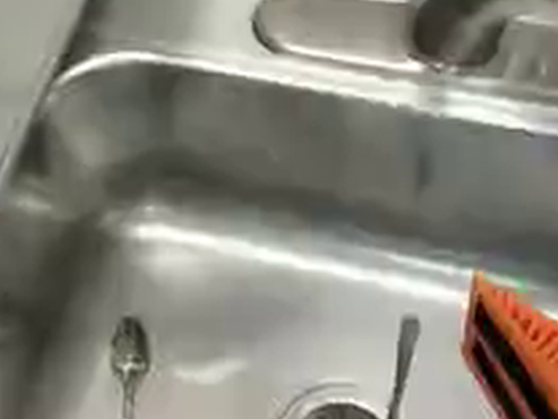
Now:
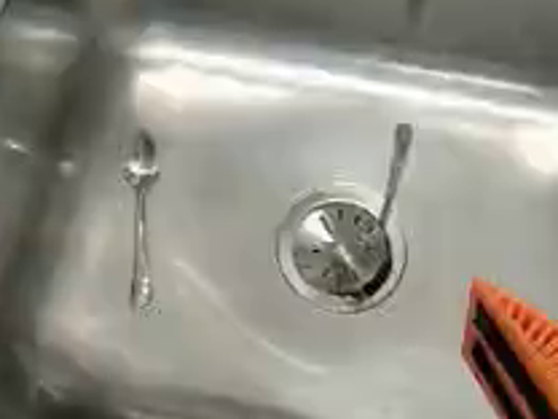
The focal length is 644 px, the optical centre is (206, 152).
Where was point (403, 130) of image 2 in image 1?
[410, 323]
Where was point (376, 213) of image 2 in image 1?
[382, 418]
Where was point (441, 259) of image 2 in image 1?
out of view
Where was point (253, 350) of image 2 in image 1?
out of view
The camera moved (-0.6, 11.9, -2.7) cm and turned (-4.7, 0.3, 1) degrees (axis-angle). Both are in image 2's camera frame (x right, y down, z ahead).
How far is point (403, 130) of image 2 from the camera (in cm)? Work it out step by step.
Same point in image 1: (410, 323)
Lens distortion: small
Without the rotation = (410, 323) rotated by (4.7, -0.3, -1) degrees = (405, 264)
Disparity in y = 264 - 130 = 134 px
Pixels from centre = 264 - 152 = 112 px
Depth = (focal length * move down - pixels from centre * move ahead) / disparity = (644 * 11.9 - 112 * (-2.7)) / 134 = (7663.6 - (-302.4)) / 134 = 7966 / 134 = 59.4 cm
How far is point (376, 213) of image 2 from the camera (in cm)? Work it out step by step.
Same point in image 1: (382, 418)
Lens distortion: small
Without the rotation = (382, 418) rotated by (4.7, -0.3, -1) degrees = (377, 355)
Disparity in y = 355 - 213 = 142 px
Pixels from centre = 355 - 152 = 203 px
Depth = (focal length * move down - pixels from centre * move ahead) / disparity = (644 * 11.9 - 203 * (-2.7)) / 142 = (7663.6 - (-548.1)) / 142 = 8211.7 / 142 = 57.8 cm
